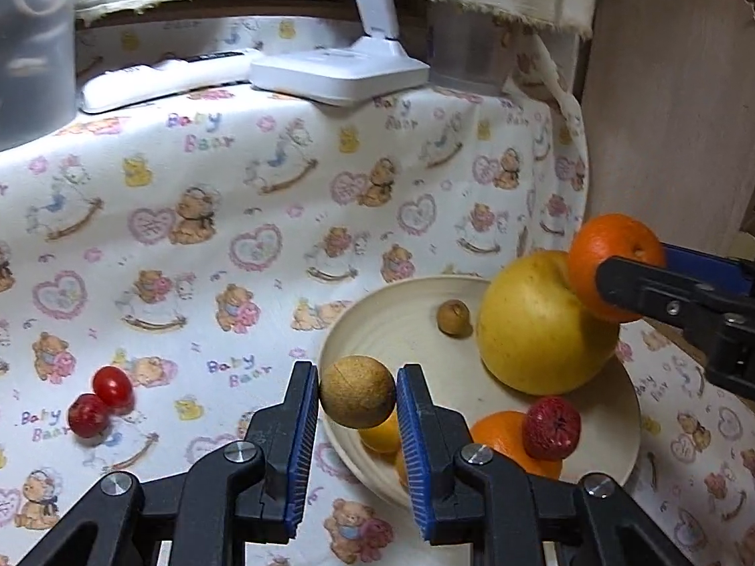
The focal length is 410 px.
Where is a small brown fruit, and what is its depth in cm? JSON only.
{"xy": [356, 385], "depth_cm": 11.5}
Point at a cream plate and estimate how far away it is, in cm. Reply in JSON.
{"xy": [389, 328], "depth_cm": 27.3}
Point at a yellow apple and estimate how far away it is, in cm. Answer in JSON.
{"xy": [539, 342], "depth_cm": 19.7}
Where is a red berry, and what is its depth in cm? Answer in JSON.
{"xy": [549, 424], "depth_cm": 14.4}
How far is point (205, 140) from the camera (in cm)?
20.9
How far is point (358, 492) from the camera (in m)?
0.180
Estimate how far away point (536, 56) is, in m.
0.338
